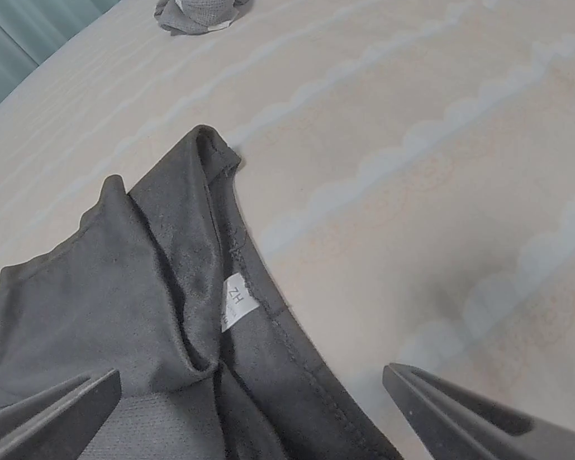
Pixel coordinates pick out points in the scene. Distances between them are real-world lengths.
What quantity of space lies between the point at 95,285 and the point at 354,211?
13.7 centimetres

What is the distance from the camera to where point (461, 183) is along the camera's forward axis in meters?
0.12

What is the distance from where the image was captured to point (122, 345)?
11.1 cm

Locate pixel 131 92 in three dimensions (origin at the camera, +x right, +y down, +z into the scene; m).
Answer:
(-0.163, -0.149, 0.263)

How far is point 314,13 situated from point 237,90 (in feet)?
0.38

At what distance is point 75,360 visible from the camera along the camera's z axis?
0.375ft

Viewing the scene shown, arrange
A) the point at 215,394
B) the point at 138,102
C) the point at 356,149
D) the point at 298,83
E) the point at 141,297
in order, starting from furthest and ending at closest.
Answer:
1. the point at 138,102
2. the point at 298,83
3. the point at 356,149
4. the point at 141,297
5. the point at 215,394

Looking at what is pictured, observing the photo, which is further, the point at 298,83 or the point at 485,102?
the point at 298,83

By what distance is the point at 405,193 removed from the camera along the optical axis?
0.12 metres

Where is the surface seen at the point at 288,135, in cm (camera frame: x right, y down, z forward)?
(0.1, -5.4, 16.1)

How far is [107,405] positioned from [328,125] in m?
0.16

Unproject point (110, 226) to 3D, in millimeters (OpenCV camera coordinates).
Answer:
(-100, -2, 147)

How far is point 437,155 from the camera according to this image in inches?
5.04

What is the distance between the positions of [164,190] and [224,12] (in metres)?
0.24

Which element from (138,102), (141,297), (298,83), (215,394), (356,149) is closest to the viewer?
(215,394)

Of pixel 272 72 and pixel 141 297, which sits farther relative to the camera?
pixel 272 72

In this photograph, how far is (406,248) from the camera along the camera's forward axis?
0.11 meters

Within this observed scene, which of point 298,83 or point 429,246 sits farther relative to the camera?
point 298,83

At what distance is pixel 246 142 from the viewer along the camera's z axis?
169 mm

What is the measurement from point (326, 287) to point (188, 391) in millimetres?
66

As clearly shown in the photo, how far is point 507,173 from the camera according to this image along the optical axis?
0.371 ft

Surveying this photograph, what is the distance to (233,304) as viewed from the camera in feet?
0.39

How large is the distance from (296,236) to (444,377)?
0.08 meters
